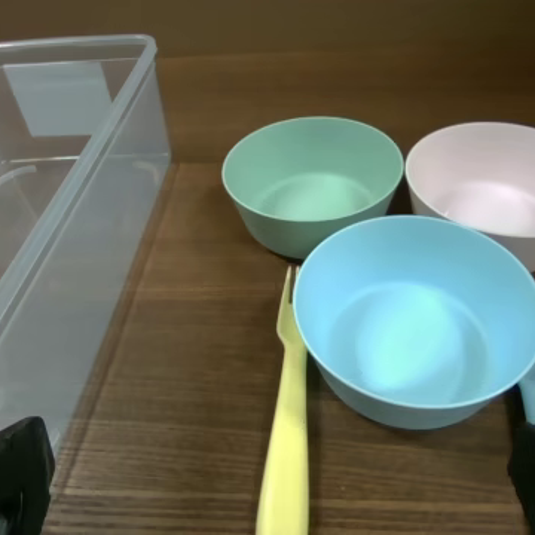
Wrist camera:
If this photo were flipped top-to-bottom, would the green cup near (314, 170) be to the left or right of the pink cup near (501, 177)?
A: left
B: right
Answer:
A
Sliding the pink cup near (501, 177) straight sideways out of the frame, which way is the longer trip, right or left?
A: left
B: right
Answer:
A
